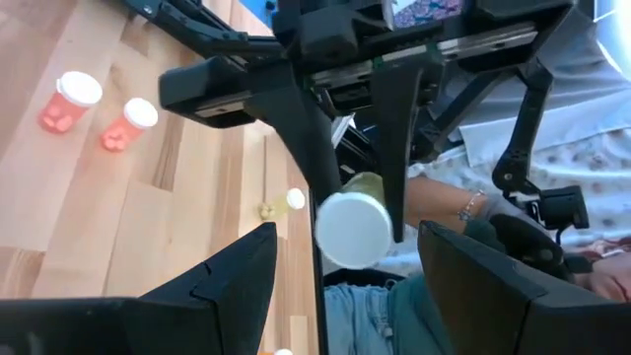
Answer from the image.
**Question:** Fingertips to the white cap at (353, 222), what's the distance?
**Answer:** It measures 0.5 centimeters.

